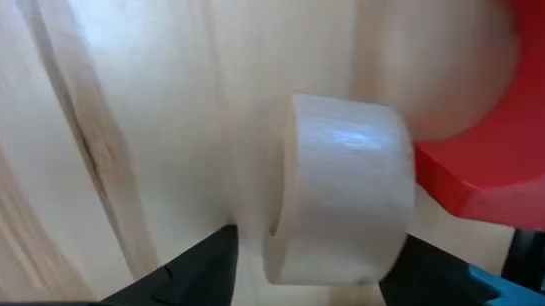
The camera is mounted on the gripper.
tool tip to the pale round block at (339, 189), distance please
Answer in inches. Leave out the unit.
1.5
